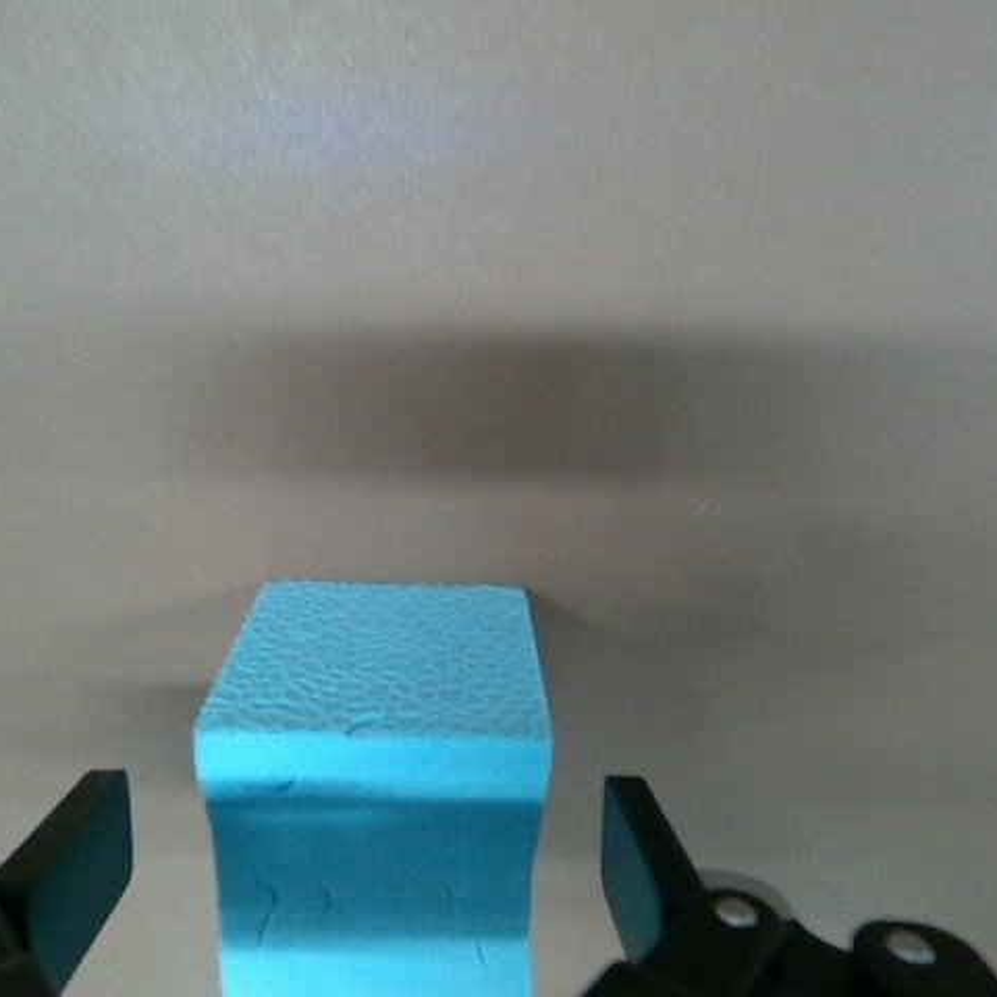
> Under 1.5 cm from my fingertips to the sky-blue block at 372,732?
no
